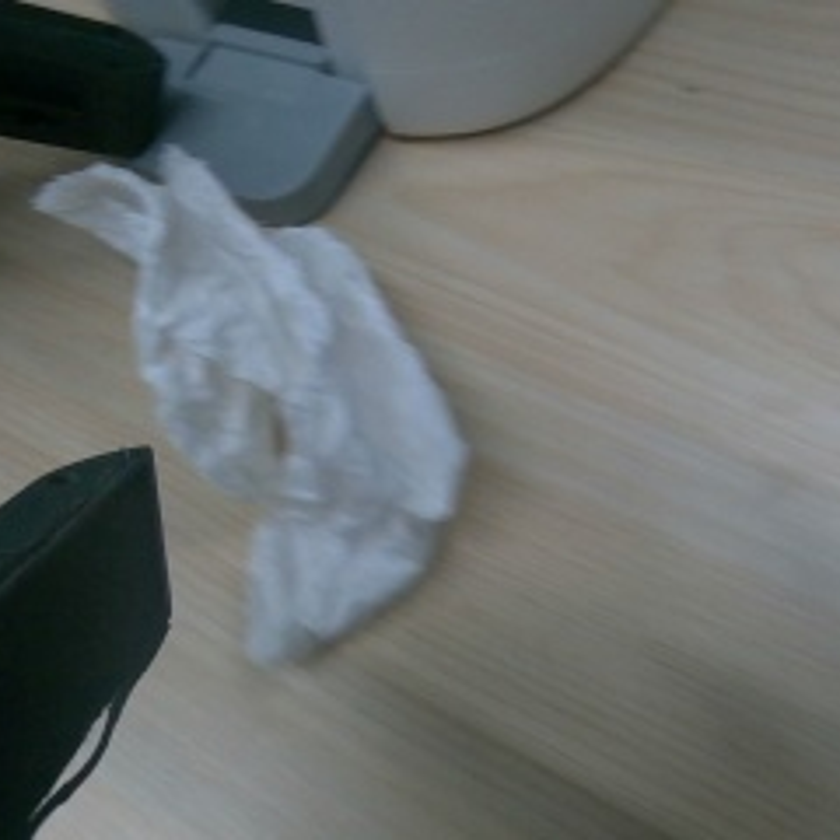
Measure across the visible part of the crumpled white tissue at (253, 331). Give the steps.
Physical size ≈ 9.1 cm
Opposite edges: (164, 145), (383, 602)
Size in pixels = √((383 − 164)² + (602 − 145)²) = 507 px
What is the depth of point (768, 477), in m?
0.135
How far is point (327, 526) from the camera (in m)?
0.132
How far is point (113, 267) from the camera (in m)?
0.182
